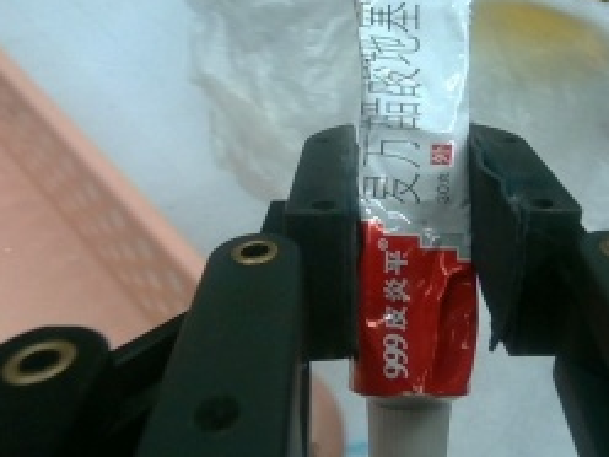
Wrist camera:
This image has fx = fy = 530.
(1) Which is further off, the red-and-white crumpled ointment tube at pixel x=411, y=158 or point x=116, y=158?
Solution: Point x=116, y=158.
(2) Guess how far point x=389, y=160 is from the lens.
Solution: 9.4 centimetres.
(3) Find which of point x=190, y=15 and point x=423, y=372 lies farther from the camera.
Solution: Point x=190, y=15.
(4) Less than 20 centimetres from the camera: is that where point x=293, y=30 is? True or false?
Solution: False.
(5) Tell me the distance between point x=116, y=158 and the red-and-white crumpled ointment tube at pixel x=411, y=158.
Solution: 22.2 centimetres.
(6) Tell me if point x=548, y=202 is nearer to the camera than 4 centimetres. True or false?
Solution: False.
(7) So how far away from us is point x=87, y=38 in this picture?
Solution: 34.1 centimetres.
